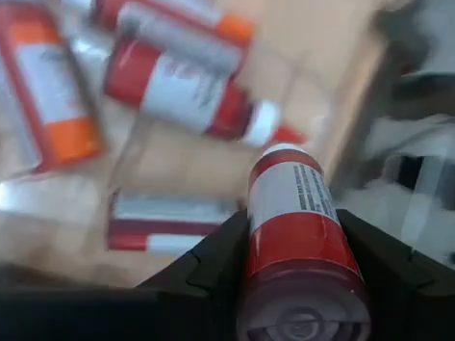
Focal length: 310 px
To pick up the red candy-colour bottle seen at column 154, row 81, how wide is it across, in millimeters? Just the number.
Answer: 34
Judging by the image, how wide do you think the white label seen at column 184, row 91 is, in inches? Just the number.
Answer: 1.5
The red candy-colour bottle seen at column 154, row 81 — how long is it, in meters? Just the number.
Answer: 0.122
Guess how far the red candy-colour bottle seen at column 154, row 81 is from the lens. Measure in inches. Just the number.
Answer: 6.5
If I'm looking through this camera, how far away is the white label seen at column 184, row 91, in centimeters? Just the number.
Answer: 16.9
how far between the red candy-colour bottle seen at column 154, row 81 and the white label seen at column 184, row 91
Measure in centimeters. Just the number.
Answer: 1.6
